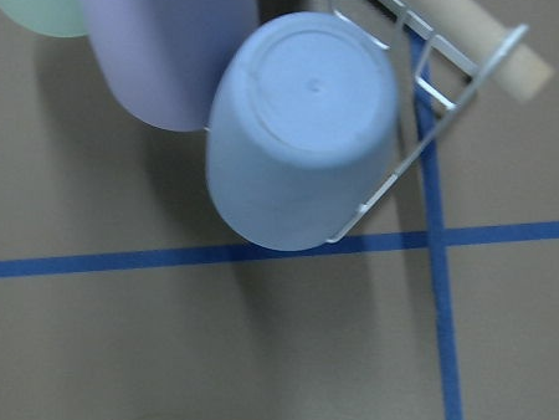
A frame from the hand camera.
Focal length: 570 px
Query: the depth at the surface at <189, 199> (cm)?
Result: 34.3
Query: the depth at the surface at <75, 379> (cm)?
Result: 33.6
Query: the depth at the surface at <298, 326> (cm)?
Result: 33.4
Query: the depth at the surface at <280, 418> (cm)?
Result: 33.0
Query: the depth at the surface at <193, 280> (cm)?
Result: 33.9
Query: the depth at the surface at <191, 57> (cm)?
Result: 22.2
